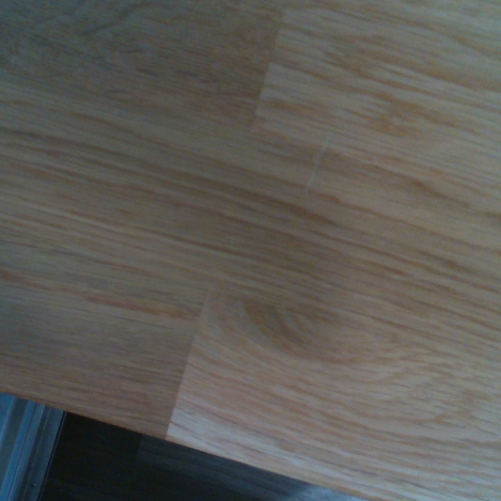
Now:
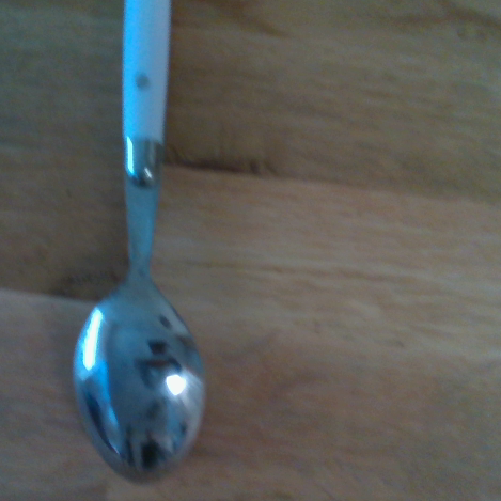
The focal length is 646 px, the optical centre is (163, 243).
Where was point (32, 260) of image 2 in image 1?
out of view
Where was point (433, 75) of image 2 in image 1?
out of view
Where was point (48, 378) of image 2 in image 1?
out of view
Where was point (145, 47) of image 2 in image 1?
out of view
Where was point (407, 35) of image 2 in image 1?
out of view
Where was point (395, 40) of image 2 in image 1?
out of view
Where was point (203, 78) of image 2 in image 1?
out of view
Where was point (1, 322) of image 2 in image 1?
out of view
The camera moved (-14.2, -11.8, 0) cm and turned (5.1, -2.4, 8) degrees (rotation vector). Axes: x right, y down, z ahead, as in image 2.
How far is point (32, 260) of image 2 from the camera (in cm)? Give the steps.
Same point in image 1: out of view, so can't triangulate
Depth ≈ 24.3 cm
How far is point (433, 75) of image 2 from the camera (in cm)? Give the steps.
Same point in image 1: out of view, so can't triangulate
Depth ≈ 23.9 cm
